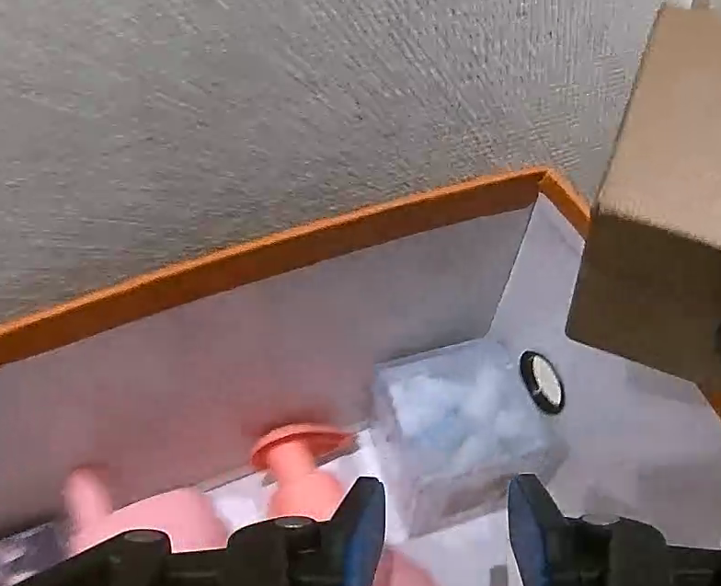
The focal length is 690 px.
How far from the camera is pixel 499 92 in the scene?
0.224 meters

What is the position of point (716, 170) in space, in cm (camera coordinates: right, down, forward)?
(6.0, -2.2, 10.6)

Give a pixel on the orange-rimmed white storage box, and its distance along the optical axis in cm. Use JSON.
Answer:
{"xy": [190, 277], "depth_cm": 16.0}

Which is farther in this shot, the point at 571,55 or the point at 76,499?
the point at 571,55

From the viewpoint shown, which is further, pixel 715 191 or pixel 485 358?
pixel 485 358

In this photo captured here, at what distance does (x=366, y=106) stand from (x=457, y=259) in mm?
53

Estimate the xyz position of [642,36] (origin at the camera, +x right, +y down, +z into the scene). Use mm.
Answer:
(109, -104, 246)

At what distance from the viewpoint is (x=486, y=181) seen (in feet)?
0.591

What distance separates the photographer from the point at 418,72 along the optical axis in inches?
8.05

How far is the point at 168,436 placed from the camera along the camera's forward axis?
20.6 centimetres

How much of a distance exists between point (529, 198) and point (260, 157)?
77mm

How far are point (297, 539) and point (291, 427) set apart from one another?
12.9 centimetres

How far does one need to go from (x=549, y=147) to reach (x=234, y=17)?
0.133 metres

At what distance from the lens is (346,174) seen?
210 millimetres

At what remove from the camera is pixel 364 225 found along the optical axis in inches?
6.85

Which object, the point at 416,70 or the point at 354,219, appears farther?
the point at 416,70

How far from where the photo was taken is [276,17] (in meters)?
0.174

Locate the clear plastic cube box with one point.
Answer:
[468,438]

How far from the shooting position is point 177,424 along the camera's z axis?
204mm
